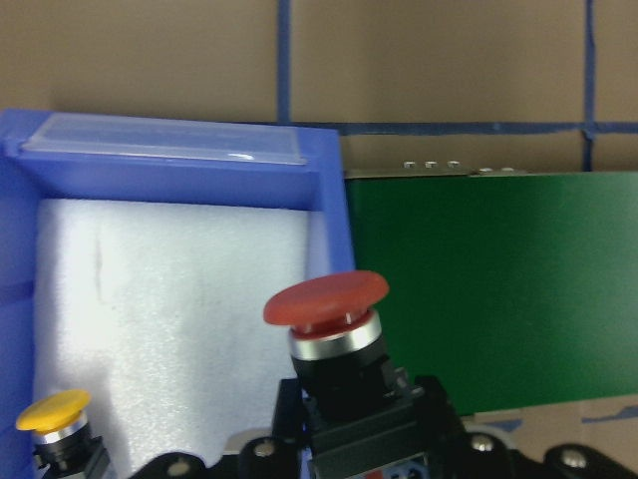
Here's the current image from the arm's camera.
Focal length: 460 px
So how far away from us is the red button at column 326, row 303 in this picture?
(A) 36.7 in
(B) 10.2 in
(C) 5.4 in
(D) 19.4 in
(C)
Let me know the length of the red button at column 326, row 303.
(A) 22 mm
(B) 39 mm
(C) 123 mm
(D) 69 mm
(B)
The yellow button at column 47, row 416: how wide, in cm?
2.1 cm
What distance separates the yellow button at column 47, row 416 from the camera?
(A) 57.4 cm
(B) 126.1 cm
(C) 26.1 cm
(C)
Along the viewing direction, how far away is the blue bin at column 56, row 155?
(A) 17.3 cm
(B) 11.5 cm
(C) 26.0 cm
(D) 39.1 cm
(C)
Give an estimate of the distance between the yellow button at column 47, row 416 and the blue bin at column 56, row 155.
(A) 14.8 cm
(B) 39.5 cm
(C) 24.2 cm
(A)
